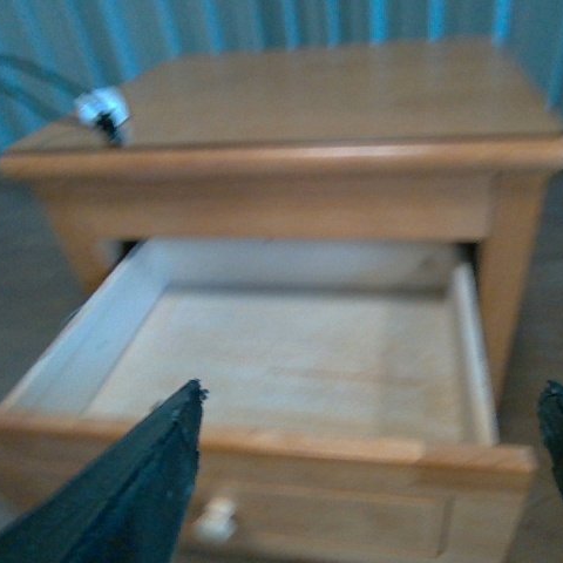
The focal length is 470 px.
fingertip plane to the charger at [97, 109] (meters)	0.356
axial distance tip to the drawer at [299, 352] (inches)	11.4
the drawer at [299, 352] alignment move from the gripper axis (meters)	left 0.032, down 0.216
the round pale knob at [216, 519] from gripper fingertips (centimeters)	24.1
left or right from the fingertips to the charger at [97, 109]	left
